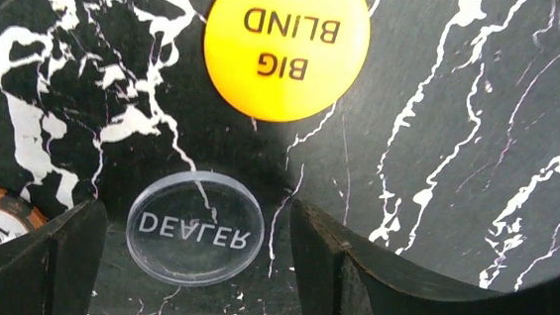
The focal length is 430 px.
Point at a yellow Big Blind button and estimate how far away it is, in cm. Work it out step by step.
Pixel: (288, 16)
Endpoints: (204, 37), (369, 37)
Span in pixels = 369 - 204 = 165 px
Physical span ≈ 4.8 cm
Depth = focal length · physical span / span in pixels = 430 · 4.8 / 165 = 12.5 cm
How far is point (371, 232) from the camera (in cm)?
17.0
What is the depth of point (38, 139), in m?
0.137
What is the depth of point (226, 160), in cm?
14.7
